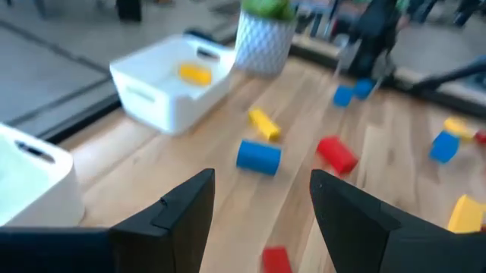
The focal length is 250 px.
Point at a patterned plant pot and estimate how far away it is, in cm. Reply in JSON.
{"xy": [263, 36], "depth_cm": 53.5}
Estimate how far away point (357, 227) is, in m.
0.073
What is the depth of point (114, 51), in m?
2.509
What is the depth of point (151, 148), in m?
0.378
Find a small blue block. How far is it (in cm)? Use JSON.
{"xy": [446, 143], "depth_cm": 45.5}
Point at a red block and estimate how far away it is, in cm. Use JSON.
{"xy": [332, 150], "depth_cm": 39.4}
